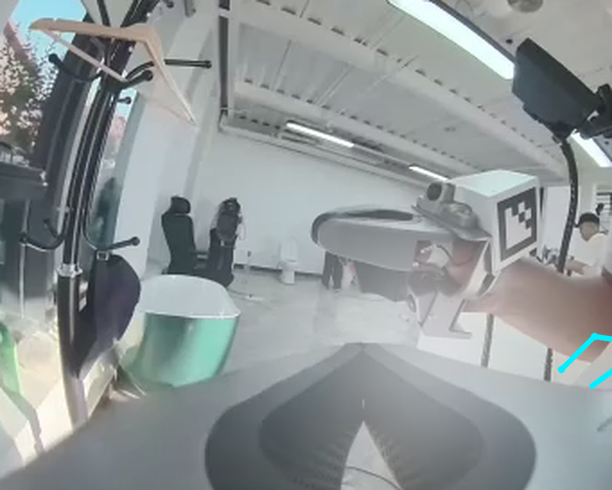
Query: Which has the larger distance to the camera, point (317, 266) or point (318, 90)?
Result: point (317, 266)
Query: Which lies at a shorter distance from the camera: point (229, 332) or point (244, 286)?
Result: point (229, 332)
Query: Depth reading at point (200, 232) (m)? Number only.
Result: 4.44
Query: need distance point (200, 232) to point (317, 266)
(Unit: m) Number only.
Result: 2.06
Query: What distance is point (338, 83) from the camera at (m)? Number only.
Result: 2.83
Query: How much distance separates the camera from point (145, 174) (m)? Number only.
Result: 1.89
